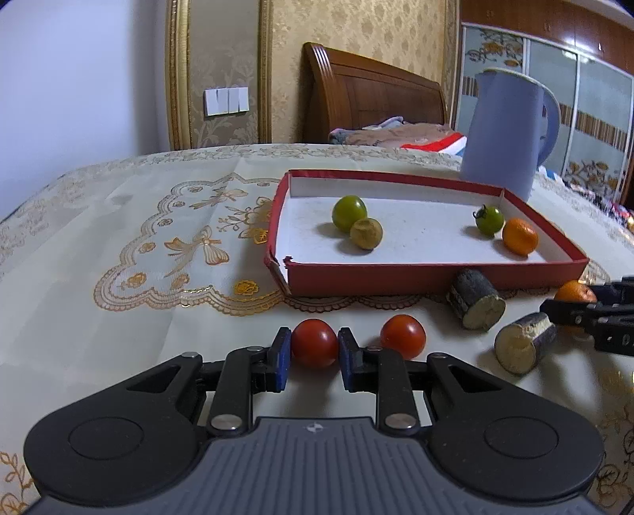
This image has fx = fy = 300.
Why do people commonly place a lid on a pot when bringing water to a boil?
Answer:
A lid retains heat and steam, which helps the water boil sooner.
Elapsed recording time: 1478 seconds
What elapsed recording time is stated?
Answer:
1478 seconds
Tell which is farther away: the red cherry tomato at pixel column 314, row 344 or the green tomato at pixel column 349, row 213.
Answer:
The green tomato is deeper.
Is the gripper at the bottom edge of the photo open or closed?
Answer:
It is open.
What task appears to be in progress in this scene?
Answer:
The gripper appears to be picking up small round fruits and sorting them into a container.
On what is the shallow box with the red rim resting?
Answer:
The shallow box is resting on a table covered with a patterned cloth.
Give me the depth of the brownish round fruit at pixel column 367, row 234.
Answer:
Maybe 9.8 inches.
